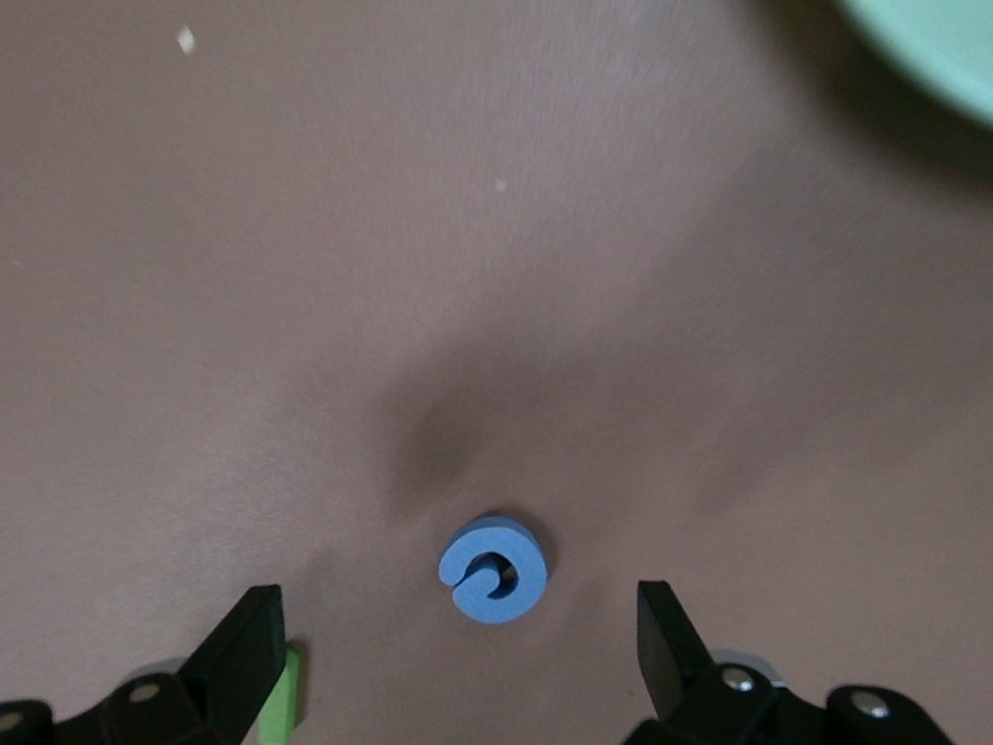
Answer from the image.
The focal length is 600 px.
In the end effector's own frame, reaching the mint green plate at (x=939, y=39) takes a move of 11.7 cm to the right, 14.2 cm up and 0.4 cm back.
